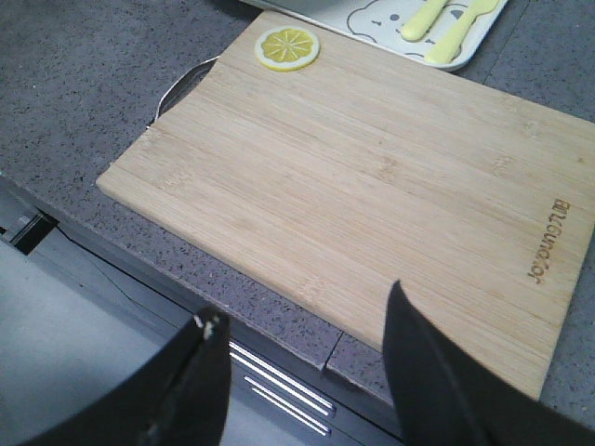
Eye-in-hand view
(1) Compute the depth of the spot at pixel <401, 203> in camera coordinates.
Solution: approximately 0.328 metres
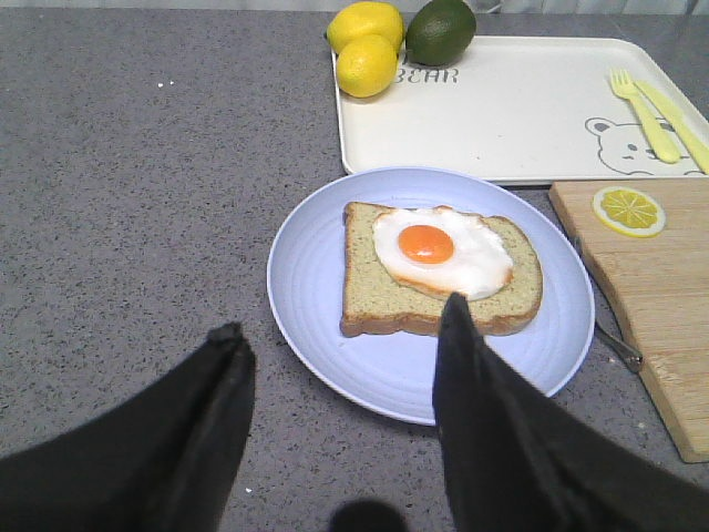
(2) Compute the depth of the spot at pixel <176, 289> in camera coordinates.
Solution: approximately 0.392 metres
